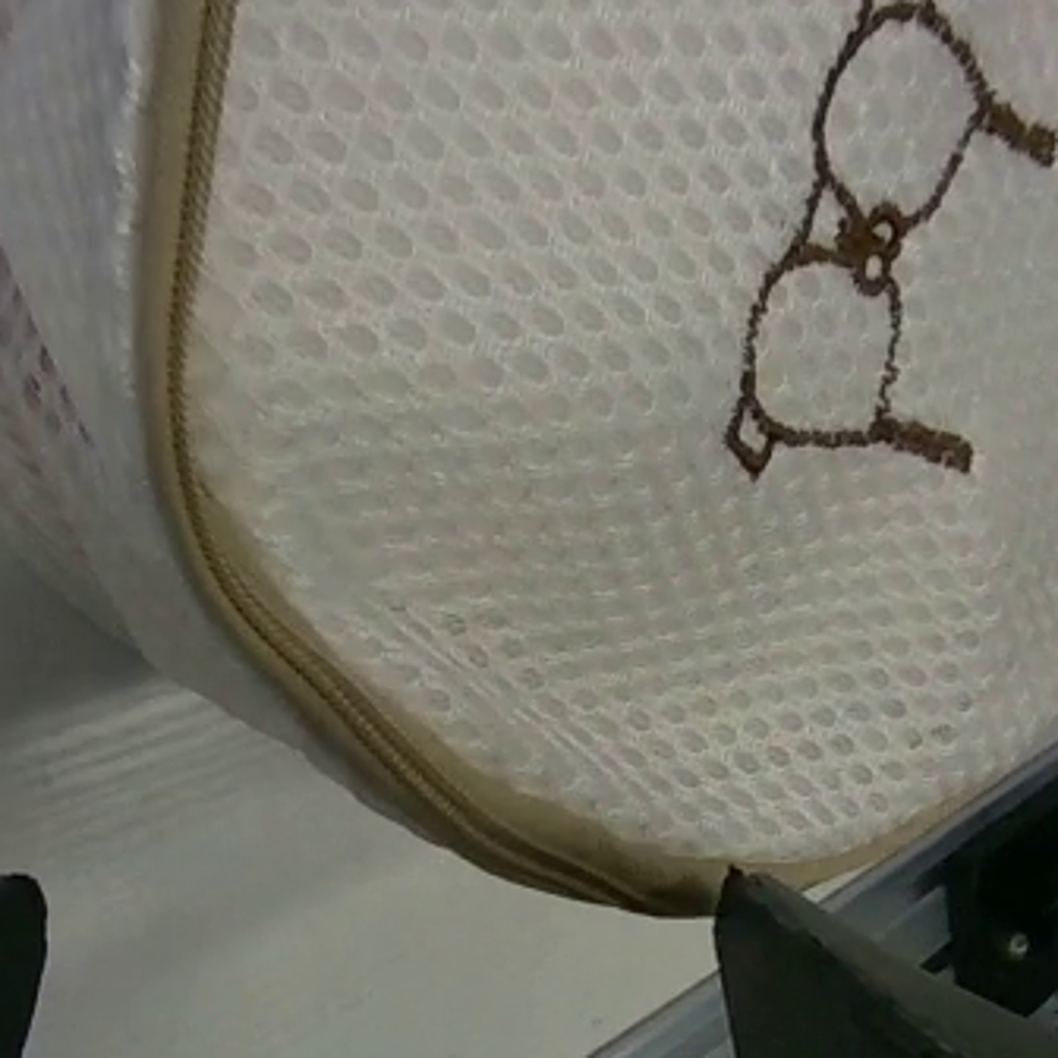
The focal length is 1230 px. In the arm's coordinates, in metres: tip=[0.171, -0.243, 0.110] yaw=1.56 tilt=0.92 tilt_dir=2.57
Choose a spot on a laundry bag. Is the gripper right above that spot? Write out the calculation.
Laundry bag: pixel (602, 373)
Going straight down, the gripper lands at: (104, 781)
Error right in the picture: about 0.007 m
Error up in the picture: about 0.059 m
Picture right, in the arm's axes = (cos(yaw), sin(yaw)) = (cos(1.56), sin(1.56)) = (0.011, 1.000)
Picture up, in the arm's axes = (-sin(yaw), cos(yaw)) = (-1.000, 0.011)
Move = error right * picture right + error up * picture up = 0.007 * (0.011, 1.000) + 0.059 * (-1.000, 0.011) = (-0.059, 0.008) m
Goal = tip + move = (0.171, -0.243) + (-0.059, 0.008) = (0.112, -0.235) m
Distance to move = sqrt((-0.059)^2 + 0.008^2) = 0.060 m
Lined up (within 0.02 m)? 0.060 >= 0.02, so no
